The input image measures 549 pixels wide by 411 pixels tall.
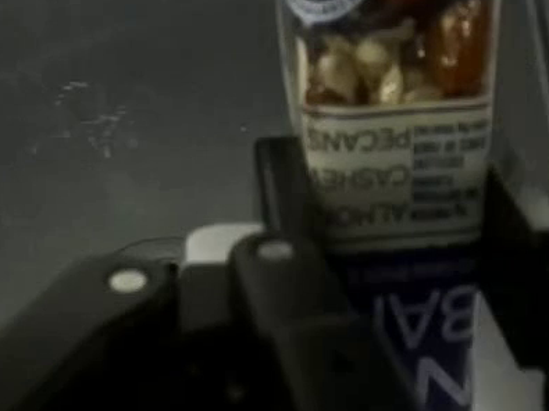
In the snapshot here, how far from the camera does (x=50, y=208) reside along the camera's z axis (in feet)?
1.588

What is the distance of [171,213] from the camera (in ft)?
1.584

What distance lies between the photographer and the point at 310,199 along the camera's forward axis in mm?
151

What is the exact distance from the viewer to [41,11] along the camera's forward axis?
1.411 feet

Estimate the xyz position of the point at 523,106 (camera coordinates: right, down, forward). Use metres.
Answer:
(0.076, -0.031, 0.316)

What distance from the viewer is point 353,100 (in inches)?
5.71

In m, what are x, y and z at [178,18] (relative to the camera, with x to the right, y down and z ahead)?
(-0.042, -0.081, 0.430)

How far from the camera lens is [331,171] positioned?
15.1 cm

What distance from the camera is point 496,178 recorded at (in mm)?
153

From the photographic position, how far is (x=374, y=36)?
140 millimetres

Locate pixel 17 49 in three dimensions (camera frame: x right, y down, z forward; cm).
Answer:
(-11.5, -6.9, 44.0)

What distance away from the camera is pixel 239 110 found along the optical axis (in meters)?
0.452
